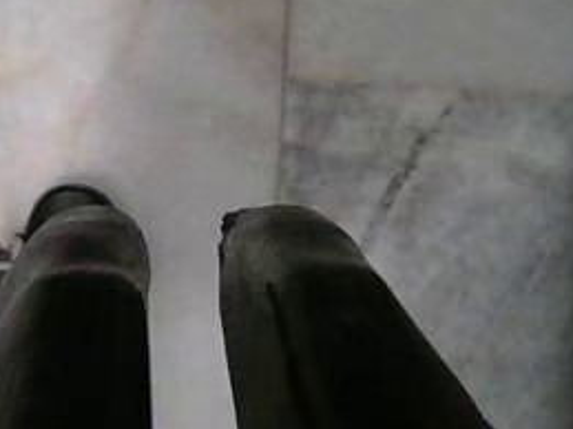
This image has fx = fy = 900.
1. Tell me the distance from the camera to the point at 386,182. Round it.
66 centimetres
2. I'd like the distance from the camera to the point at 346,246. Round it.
8 centimetres
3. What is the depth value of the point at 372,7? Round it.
64 centimetres
